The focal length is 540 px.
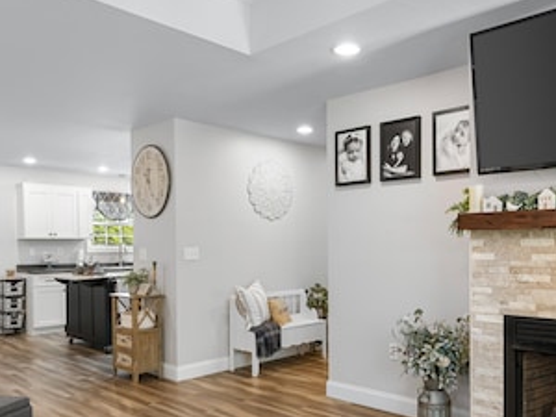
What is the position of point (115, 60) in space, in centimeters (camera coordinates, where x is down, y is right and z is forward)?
(-92, -102, 369)

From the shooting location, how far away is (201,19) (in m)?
3.27

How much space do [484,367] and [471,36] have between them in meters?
1.78

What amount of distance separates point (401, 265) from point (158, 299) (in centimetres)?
243

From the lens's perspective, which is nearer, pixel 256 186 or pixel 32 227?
pixel 256 186

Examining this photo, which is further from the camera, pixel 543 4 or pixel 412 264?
pixel 412 264

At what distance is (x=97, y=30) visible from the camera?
321 cm

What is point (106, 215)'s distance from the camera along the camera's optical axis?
9.11m

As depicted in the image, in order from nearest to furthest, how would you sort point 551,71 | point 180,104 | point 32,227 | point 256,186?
point 551,71 < point 180,104 < point 256,186 < point 32,227

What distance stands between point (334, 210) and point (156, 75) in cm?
164

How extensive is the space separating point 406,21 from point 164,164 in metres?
2.95

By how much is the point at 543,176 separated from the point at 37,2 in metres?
2.70

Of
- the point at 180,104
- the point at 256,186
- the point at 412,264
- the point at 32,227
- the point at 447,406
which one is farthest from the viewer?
the point at 32,227

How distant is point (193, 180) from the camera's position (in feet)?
17.2

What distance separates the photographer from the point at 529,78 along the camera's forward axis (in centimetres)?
266

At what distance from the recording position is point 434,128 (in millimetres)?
3737

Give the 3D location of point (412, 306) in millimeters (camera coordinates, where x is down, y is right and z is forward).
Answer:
(717, 976, 3781)

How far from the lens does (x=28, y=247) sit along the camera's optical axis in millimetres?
8457

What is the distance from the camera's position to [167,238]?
5183 mm

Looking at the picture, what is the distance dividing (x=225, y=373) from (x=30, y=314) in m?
4.01

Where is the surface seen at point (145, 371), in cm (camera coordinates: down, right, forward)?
(154, -123, 505)

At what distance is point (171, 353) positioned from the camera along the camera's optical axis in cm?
506

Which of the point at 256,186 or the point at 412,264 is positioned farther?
the point at 256,186
